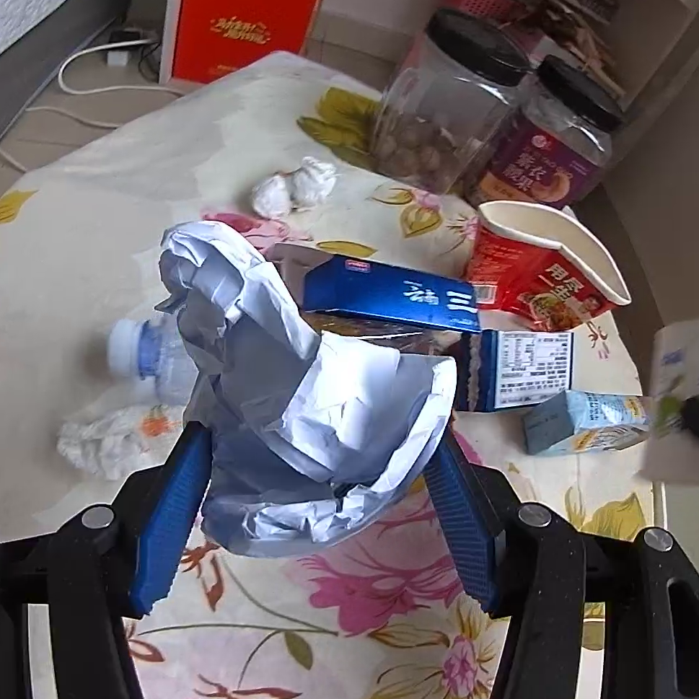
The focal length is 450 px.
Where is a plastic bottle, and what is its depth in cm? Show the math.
Position in the image: (146, 352)
Edges: (147, 320), (156, 399)
Size in the image = sqrt((156 - 147)^2 + (399 - 320)^2) = 80 px
Physical size: about 4.3 cm
Depth = focal length * physical size / size in the image = 450 * 4.3 / 80 = 24.2 cm
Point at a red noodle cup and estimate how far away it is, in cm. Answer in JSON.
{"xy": [539, 267], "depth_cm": 31.7}
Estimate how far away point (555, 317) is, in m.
0.345
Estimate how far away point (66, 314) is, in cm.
25.3
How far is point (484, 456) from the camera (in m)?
0.285
